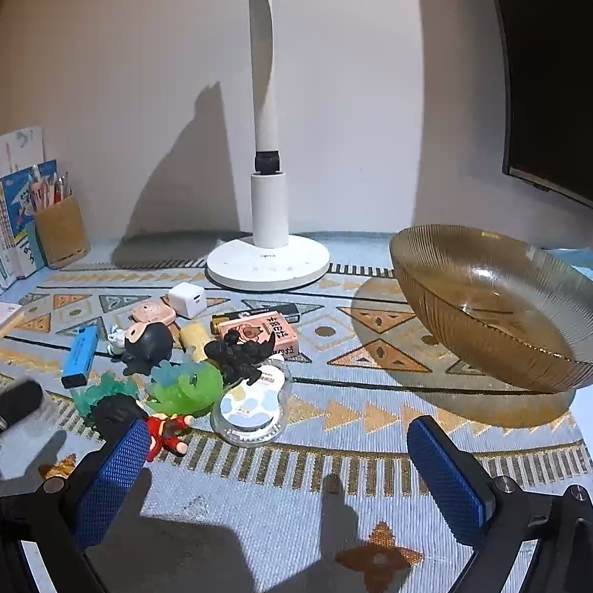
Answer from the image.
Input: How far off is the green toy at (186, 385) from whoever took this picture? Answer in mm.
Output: 182 millimetres.
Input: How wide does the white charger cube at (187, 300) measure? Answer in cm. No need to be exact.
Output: 4 centimetres.
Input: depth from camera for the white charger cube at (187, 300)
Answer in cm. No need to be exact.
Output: 29 centimetres.
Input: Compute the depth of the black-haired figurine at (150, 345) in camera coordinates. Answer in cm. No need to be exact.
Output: 22 centimetres.
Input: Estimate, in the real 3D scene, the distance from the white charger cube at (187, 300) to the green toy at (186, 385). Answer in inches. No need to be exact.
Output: 5 inches.
